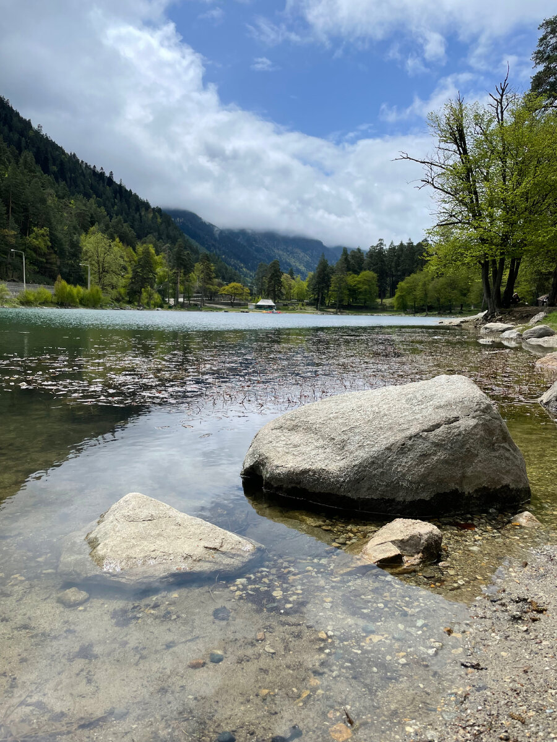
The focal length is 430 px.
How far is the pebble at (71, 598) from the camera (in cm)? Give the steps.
Edge pixels: (57, 600), (88, 594)
Real size ≈ 29.0 cm
Size in the image = √((88 - 57)² + (600 - 594)²) = 32 px
Distance from the camera = focal length · real size / size in the image = 430 · 29.0 / 32 = 389.7 cm
